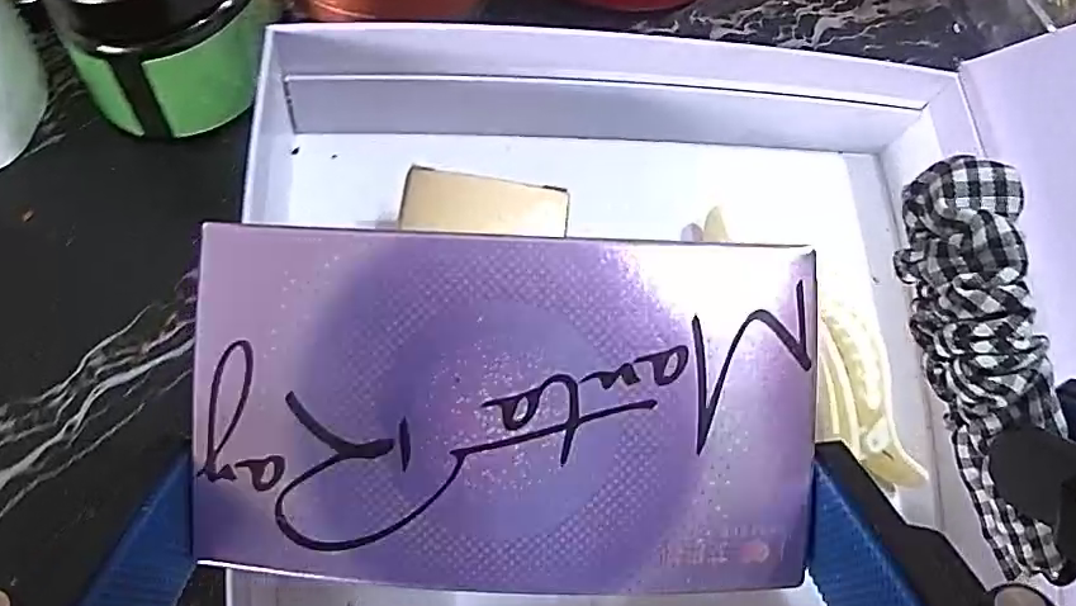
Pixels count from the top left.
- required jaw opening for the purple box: 0.05 metres
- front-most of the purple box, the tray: the purple box
